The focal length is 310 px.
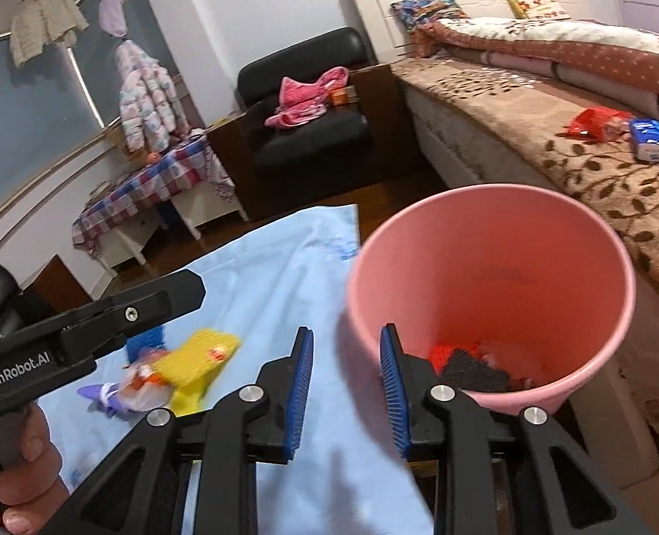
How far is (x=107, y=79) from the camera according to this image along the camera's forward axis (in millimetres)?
1673

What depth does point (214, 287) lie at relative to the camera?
1.230ft

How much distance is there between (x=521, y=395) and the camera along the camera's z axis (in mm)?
126

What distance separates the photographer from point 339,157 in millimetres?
1355

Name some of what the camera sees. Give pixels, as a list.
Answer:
- pink bin (617, 275)

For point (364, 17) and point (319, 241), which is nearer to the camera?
point (319, 241)

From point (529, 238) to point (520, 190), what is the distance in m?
0.05

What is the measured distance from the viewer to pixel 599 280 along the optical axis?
181 mm

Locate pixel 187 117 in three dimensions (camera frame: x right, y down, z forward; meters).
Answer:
(-0.992, -1.016, 1.809)

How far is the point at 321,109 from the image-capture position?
138.5cm

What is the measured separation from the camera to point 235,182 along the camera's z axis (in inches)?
57.33

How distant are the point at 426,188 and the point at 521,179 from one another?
2.766 ft

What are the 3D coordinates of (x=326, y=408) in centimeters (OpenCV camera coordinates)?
(-0.3, 9.8, 20.1)

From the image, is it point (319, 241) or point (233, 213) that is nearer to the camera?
point (319, 241)

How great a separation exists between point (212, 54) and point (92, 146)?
125.2cm

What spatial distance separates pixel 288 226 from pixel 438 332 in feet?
0.74

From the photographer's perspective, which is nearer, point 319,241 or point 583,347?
point 583,347

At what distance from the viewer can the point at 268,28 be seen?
1513 mm
